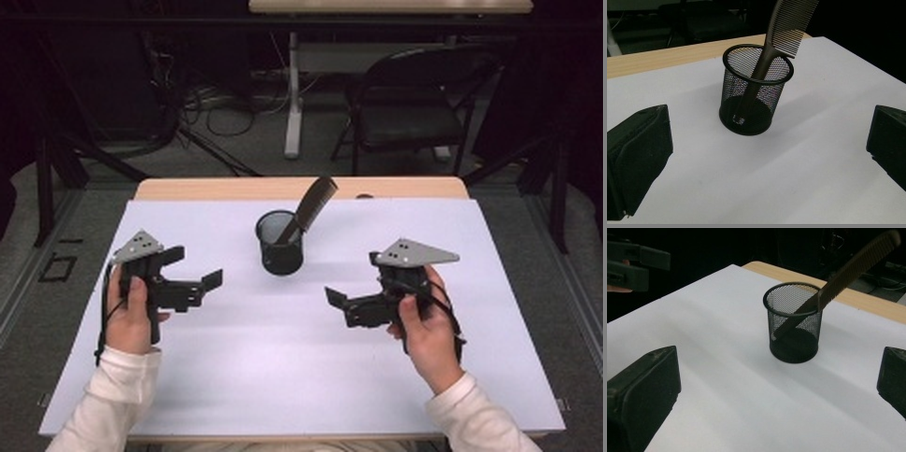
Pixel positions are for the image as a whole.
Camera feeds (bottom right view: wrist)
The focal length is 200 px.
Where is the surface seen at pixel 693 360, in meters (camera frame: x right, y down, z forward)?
(-0.108, 0.036, 0.351)

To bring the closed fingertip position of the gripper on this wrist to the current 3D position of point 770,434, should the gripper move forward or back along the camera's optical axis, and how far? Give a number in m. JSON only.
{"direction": "forward", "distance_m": 0.136}

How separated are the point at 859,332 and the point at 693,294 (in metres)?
0.391

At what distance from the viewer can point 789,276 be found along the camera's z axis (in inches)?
22.95

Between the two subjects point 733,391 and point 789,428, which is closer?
point 789,428

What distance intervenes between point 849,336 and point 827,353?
0.060 metres

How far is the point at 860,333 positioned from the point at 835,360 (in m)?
0.083

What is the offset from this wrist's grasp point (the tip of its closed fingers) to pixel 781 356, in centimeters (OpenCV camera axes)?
(3.0, 2.0, 21.1)

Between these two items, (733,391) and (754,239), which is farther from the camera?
(754,239)

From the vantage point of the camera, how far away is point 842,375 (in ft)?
0.978

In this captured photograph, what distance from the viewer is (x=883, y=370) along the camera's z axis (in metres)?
0.083

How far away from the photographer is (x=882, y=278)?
1702 mm

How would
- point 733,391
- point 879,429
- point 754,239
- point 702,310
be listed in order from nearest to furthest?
1. point 879,429
2. point 733,391
3. point 702,310
4. point 754,239

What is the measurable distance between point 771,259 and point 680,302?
130.1 cm

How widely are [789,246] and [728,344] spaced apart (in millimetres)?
1481

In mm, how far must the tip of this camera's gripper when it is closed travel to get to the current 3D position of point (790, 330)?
171

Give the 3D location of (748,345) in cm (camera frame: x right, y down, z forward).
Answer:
(-1.4, 0.9, 36.6)

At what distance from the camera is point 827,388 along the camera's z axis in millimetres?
285

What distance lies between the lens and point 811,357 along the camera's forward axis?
32.6 cm

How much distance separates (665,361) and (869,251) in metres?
0.230

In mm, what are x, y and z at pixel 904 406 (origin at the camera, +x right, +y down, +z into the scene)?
(56, 25, 75)

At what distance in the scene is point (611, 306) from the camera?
1.067m

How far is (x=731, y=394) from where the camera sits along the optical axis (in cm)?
29.5

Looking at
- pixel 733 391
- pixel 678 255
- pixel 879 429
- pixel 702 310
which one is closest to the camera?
pixel 879 429

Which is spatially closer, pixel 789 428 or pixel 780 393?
pixel 789 428

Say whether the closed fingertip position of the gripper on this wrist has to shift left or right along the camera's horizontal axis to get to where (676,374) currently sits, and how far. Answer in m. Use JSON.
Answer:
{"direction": "left", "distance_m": 0.043}

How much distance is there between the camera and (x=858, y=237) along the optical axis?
1718 millimetres
